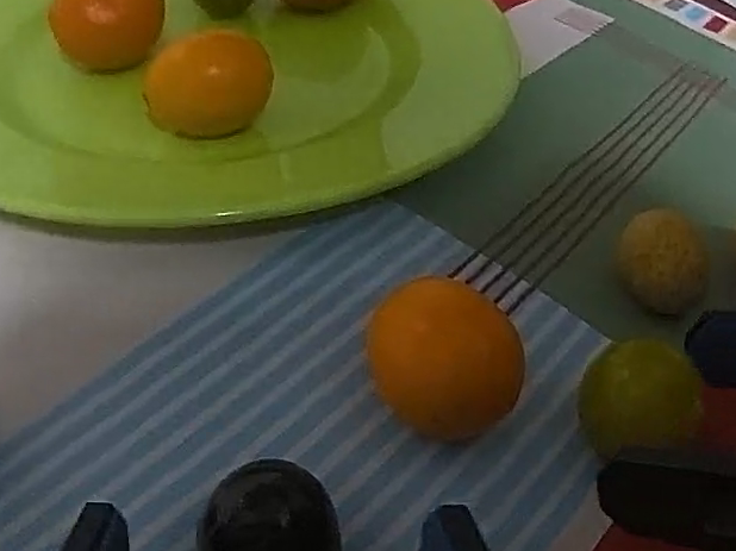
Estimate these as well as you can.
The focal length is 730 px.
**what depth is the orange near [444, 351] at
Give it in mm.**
Roughly 137 mm from the viewpoint.

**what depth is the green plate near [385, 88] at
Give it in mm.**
Roughly 231 mm from the viewpoint.

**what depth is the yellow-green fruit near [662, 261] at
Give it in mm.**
Roughly 163 mm from the viewpoint.

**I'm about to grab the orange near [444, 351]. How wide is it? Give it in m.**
roughly 0.034 m

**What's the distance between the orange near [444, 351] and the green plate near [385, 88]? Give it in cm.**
Just about 12.7 cm.

